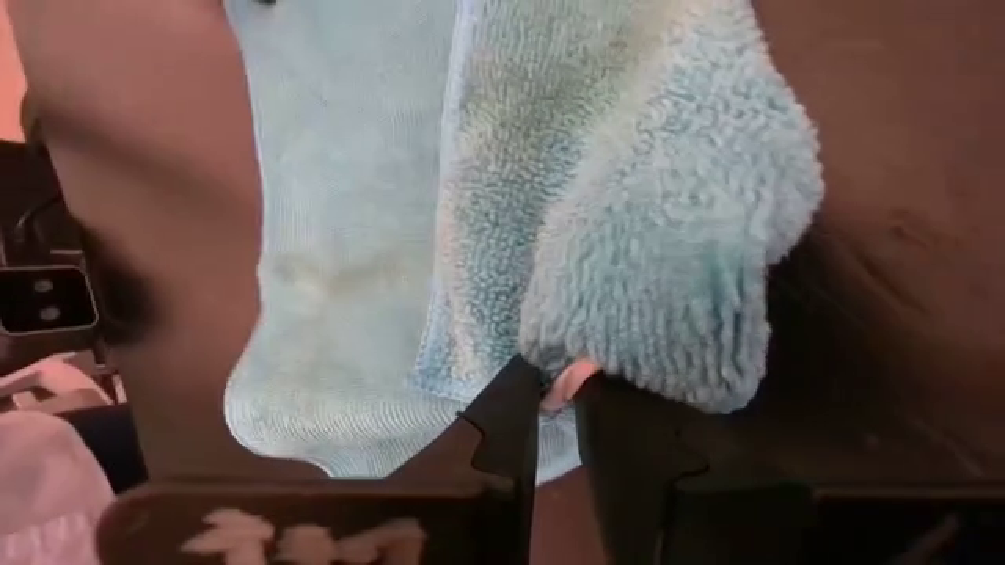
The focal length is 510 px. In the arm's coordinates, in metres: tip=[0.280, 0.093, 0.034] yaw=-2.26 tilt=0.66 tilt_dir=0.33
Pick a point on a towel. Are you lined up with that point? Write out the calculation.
Towel: pixel (542, 185)
Where the gripper would land, going straight down: (621, 347)
Error right in the image ≈ -0.009 m
Error up in the image ≈ 0.042 m
Image right, in the arm's axes = (cos(yaw), sin(yaw)) = (cos(-2.26), sin(-2.26)) = (-0.636, -0.772)
Image up, in the arm's axes = (-sin(yaw), cos(yaw)) = (0.772, -0.636)
Move = error right × image right + error up × image up = -0.009 × (-0.636, -0.772) + 0.042 × (0.772, -0.636) = (0.038, -0.020) m
New position = tip + move = (0.280, 0.093) + (0.038, -0.020) = (0.318, 0.073) m
Length of the move = √(0.038² + (-0.020)²) = 0.043 m
Lined up (within 0.02 m)? 0.043 ≥ 0.02, so no
